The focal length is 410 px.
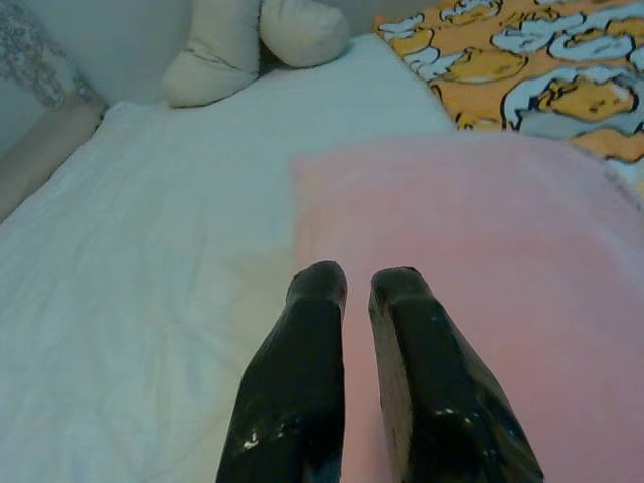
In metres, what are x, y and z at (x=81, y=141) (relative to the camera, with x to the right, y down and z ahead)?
(-0.595, -0.252, 0.992)

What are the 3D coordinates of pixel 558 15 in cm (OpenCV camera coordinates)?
(44.5, -43.3, 76.2)

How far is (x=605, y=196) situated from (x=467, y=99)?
0.416m

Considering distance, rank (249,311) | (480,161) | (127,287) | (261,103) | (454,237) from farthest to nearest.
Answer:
(261,103)
(127,287)
(249,311)
(480,161)
(454,237)

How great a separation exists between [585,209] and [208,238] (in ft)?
1.361

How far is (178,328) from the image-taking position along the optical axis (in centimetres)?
41.2

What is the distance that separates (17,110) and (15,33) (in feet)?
0.651

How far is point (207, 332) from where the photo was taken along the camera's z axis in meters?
0.397

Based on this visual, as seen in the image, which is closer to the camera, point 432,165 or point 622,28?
point 432,165

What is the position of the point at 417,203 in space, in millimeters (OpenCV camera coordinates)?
(59, -26, 260)

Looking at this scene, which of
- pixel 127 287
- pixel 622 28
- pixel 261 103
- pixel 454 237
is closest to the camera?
pixel 454 237

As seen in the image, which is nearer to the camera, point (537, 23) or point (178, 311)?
point (178, 311)

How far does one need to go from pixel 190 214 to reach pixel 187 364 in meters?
0.263

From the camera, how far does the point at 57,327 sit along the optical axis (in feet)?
1.528

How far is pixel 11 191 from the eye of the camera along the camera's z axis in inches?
31.44

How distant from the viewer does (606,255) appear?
7.78 inches

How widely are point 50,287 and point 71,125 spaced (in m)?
0.627

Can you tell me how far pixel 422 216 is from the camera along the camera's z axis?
0.250 m

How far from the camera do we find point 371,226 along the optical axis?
0.843 feet

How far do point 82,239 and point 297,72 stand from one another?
59.6cm

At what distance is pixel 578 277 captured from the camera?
191 millimetres

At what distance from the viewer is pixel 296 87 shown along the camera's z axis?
2.843 feet

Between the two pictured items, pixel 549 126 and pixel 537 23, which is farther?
pixel 537 23
